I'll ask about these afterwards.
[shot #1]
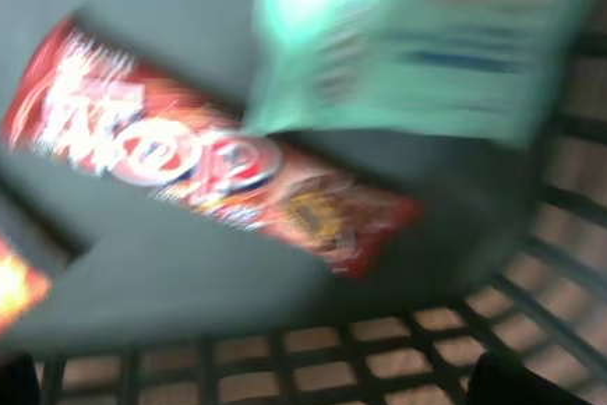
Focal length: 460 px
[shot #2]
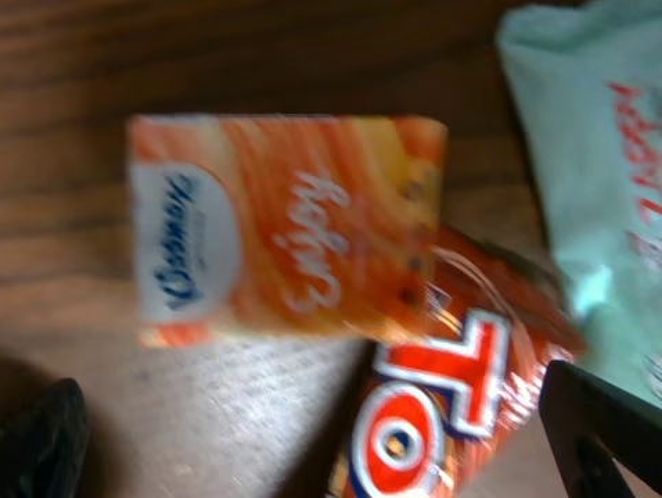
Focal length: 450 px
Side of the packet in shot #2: right.
